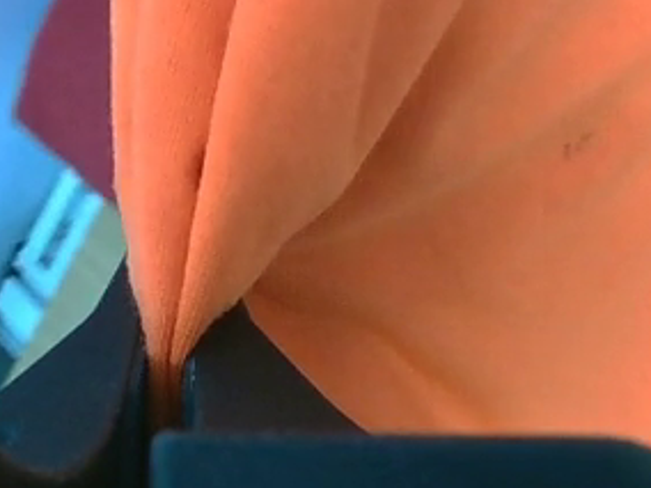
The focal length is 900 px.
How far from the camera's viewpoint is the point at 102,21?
30.9 cm

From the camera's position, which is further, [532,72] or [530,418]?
[530,418]

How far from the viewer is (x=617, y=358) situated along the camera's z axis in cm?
22.5

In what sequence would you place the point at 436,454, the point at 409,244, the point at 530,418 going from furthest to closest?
the point at 530,418 → the point at 409,244 → the point at 436,454

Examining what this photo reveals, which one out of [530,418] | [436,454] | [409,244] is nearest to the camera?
[436,454]

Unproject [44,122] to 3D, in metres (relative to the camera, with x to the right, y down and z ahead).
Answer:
(-0.107, -0.046, 0.332)

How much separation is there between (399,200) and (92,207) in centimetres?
25.1

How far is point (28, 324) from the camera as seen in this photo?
44.2 cm

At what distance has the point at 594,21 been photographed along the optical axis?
19.8 cm

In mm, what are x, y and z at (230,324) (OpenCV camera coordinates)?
(-11, 9, 106)

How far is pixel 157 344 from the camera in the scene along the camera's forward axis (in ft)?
0.326

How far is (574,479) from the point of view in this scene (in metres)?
0.035

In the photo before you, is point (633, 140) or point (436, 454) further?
point (633, 140)

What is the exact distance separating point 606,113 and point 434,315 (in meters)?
0.059

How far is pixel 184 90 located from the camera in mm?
108

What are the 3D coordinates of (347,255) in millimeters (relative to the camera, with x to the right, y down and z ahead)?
(4, 2, 186)

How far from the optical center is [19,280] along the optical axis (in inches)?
17.41

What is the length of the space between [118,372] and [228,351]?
1.3 cm

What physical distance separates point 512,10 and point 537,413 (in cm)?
9.3

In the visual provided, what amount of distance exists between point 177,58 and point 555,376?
142mm

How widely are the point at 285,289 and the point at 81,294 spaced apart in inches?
9.98

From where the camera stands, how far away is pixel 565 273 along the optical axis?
0.214 m

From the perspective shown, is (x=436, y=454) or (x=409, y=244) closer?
(x=436, y=454)
